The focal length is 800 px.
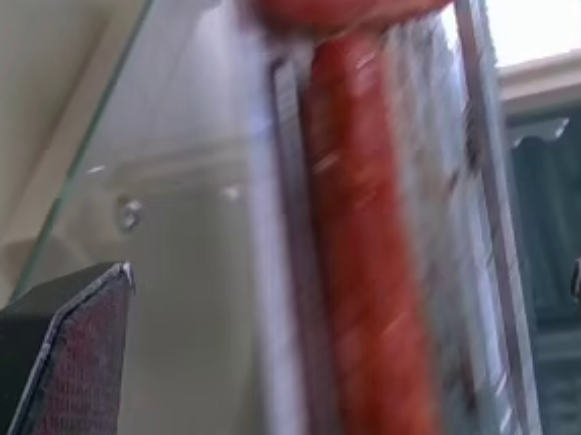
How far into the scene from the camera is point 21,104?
0.222 m

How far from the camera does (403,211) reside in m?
0.143

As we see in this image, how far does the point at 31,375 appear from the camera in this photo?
0.225ft

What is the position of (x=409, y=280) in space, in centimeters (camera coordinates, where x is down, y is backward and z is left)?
(1.1, -13.9, -2.0)

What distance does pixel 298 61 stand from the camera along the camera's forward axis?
0.479 ft

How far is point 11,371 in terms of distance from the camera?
0.069 metres

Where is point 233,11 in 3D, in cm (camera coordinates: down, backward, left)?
(-3.7, -14.6, 1.0)

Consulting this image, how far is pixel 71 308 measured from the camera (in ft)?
0.263

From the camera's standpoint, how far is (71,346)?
7.6 cm

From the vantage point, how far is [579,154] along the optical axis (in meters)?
0.381

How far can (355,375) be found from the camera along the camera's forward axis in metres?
0.132

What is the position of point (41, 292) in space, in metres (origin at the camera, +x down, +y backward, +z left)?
(0.008, -0.087, 0.028)
